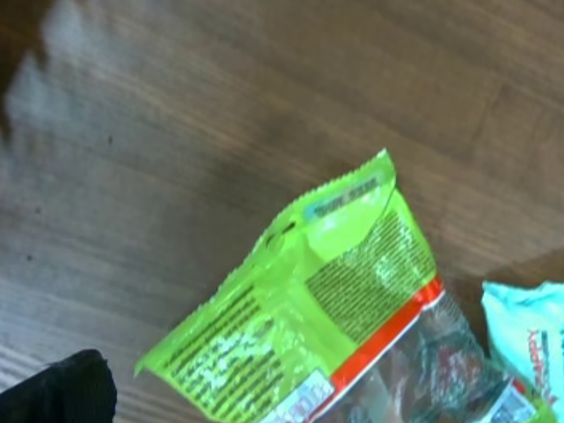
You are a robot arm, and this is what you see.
**Question:** What's the range from the camera to the surface at (x=310, y=266)?
**Answer:** 24.3 cm.

**Question:** What is the distance between the camera and the surface at (x=228, y=377)?
**Answer:** 23.7 cm.

**Question:** How much distance separates the camera from the surface at (x=345, y=92)?
**Answer:** 26.4 cm.

**Question:** Need depth of the surface at (x=294, y=172) from the camera.
**Answer:** 26.4 cm.

**Question:** So how far away from us is the surface at (x=548, y=362) in this picture?
**Answer:** 24.5 cm.

**Question:** Could you work out the distance between the surface at (x=548, y=362) and the surface at (x=345, y=92)?
**Answer:** 17.3 cm.

